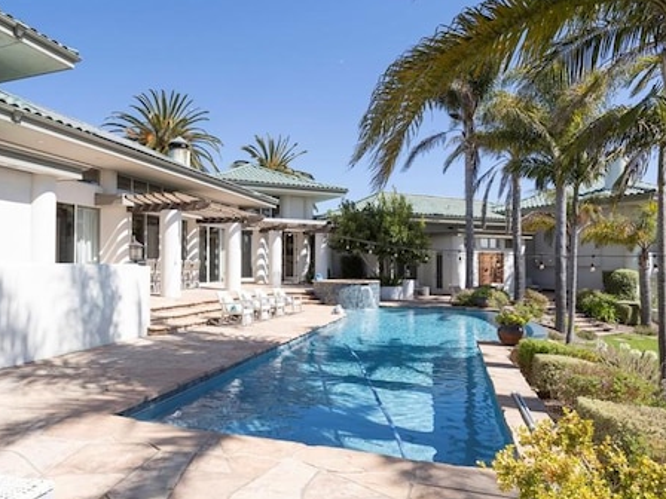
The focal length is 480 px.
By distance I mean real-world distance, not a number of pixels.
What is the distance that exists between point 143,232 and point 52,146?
6562 millimetres

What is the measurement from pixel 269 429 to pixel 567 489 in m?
5.49

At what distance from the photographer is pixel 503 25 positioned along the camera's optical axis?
6.57 metres

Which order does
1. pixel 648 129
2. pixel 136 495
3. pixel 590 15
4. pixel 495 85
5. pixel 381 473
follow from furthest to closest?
pixel 495 85, pixel 648 129, pixel 590 15, pixel 381 473, pixel 136 495

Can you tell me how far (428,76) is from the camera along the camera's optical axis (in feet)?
23.2

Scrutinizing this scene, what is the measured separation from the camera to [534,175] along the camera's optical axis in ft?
60.4

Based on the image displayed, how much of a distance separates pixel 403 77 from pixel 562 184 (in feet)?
37.5

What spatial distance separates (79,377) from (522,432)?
25.9 feet

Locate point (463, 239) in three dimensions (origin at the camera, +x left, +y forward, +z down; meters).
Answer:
(-8.96, 34.72, -0.64)

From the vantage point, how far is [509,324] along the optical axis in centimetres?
1410

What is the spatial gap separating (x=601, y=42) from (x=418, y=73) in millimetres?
3415

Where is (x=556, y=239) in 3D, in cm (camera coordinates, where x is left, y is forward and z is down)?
(-809, 1845, -33)

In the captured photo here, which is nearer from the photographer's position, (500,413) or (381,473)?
(381,473)

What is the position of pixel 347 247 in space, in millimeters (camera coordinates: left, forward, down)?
(-797, 30313, -117)

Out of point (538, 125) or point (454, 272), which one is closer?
point (538, 125)

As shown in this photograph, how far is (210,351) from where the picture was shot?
459 inches

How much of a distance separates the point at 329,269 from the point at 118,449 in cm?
2904

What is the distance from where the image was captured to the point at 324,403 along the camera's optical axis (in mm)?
9134

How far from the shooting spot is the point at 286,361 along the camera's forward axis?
12.7m

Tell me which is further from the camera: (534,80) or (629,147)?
(629,147)

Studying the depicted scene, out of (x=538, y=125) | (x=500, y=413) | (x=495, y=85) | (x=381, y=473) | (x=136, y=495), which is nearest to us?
(x=136, y=495)

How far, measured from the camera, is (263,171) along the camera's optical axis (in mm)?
34804

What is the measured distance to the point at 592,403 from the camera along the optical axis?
592 cm
